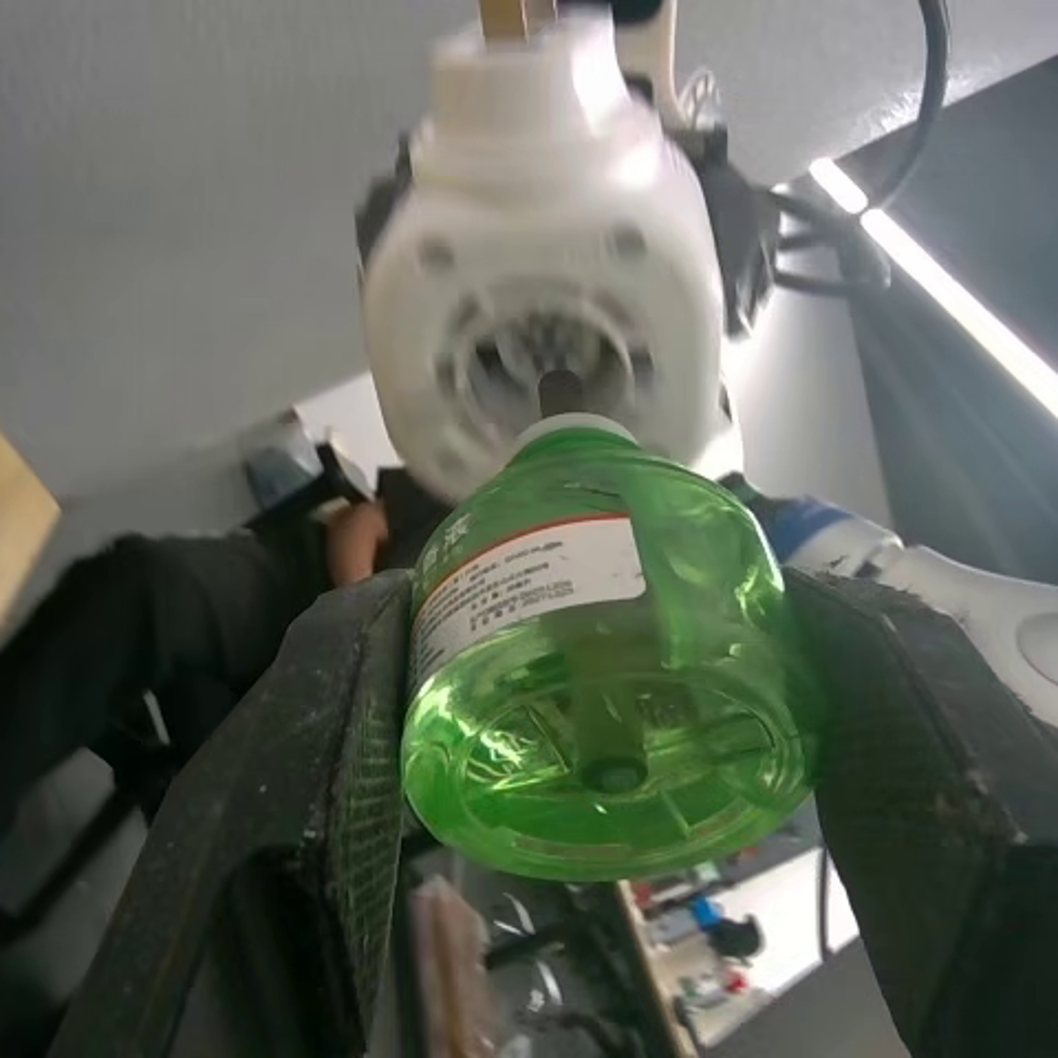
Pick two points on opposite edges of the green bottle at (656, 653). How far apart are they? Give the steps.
Real size ≈ 3.7 cm
Opposite edges: (412, 635), (804, 664)
Size in pixels = √((804 − 412)² + (664 − 635)²) = 393 px
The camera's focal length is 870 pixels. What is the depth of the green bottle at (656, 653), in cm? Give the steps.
Distance from the camera = focal length × real size ÷ size in pixels = 870 × 3.7 ÷ 393 = 8.2 cm
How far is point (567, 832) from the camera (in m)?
0.092
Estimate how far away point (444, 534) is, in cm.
9.7
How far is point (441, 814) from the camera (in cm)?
8.8
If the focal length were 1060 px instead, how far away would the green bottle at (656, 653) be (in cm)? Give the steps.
Distance from the camera = focal length × real size ÷ size in pixels = 1060 × 3.7 ÷ 393 = 10.0 cm
